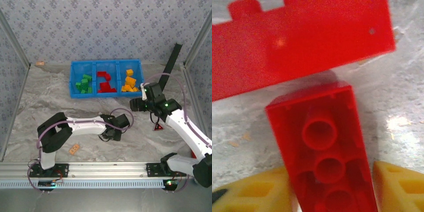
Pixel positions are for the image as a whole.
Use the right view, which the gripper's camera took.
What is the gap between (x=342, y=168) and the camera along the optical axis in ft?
0.230

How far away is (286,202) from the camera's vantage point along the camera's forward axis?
0.067 meters

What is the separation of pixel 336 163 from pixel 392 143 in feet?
0.122

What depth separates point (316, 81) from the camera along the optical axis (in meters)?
0.082

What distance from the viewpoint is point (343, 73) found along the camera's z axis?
81mm

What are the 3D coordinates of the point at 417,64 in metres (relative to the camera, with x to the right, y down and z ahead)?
(0.049, -0.020, 0.080)

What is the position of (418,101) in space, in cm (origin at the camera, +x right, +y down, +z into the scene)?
(5.2, -0.2, 8.5)

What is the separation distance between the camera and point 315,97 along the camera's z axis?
6.2 cm

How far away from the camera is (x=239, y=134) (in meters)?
0.088

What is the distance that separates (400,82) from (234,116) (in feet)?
0.270

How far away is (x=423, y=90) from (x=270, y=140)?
0.269 feet

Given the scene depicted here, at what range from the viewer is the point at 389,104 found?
0.279 ft

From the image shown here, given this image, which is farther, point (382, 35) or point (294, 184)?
point (294, 184)

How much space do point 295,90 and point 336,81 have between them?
20 millimetres

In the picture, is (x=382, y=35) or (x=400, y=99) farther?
(x=400, y=99)

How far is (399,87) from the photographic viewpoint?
3.27 inches
